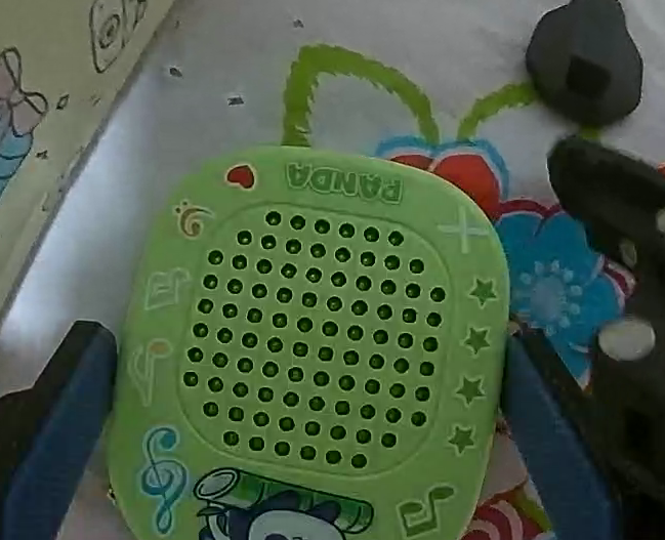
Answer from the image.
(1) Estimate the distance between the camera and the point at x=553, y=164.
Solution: The point at x=553, y=164 sits 0.13 metres from the camera.
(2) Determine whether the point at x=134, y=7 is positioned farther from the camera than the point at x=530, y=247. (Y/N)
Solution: N
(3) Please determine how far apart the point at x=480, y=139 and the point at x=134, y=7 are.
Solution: A string stretched from the point at x=480, y=139 to the point at x=134, y=7 would measure 0.08 metres.
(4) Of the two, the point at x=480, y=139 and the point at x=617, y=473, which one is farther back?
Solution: Comparing the point at x=617, y=473 and the point at x=480, y=139, the more distant object is the point at x=480, y=139.
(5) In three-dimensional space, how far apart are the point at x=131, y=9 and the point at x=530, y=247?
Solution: Measured in 3D, the distance from the point at x=131, y=9 to the point at x=530, y=247 is 0.10 metres.
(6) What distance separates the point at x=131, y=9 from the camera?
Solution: The distance from the camera to the point at x=131, y=9 is 0.11 metres.
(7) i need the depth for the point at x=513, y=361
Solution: The range from the camera to the point at x=513, y=361 is 0.11 metres.
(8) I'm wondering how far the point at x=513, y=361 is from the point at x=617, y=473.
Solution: A string stretched from the point at x=617, y=473 to the point at x=513, y=361 would measure 0.04 metres.
